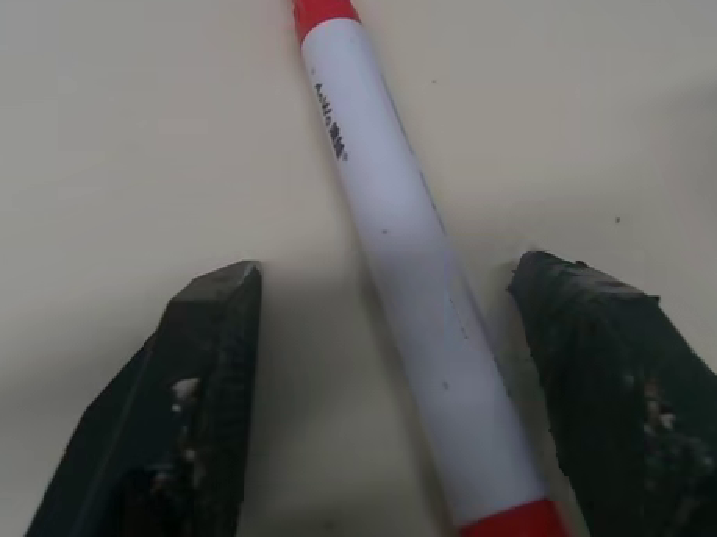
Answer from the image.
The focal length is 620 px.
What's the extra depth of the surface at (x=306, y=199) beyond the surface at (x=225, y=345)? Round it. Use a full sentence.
Subtracting the depth of the surface at (x=225, y=345) from that of the surface at (x=306, y=199) gives 0.04 meters.
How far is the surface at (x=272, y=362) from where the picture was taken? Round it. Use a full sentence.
The camera's distance to the surface at (x=272, y=362) comes out to 0.10 meters.
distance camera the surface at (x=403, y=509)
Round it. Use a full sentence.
From the lens, the surface at (x=403, y=509) is about 0.09 meters away.
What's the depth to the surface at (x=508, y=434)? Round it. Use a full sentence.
The estimated depth of the surface at (x=508, y=434) from the camera is 0.09 meters.
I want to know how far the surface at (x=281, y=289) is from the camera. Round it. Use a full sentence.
From where the picture was taken, the surface at (x=281, y=289) is about 0.10 meters away.
